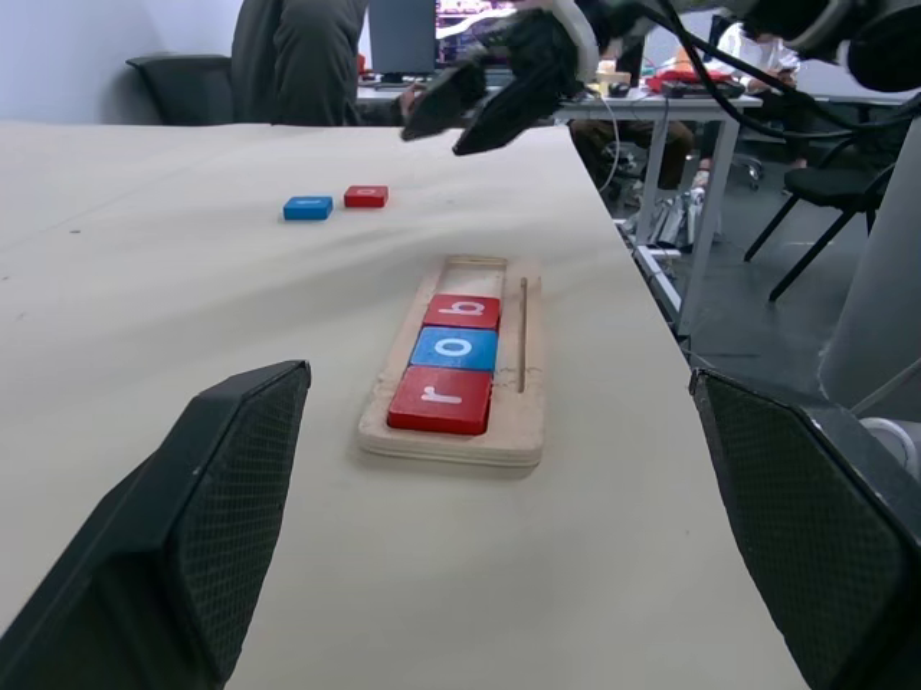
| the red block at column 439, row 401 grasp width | 3.0 cm |
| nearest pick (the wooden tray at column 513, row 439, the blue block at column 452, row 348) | the wooden tray |
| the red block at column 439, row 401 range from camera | 18.2 cm |
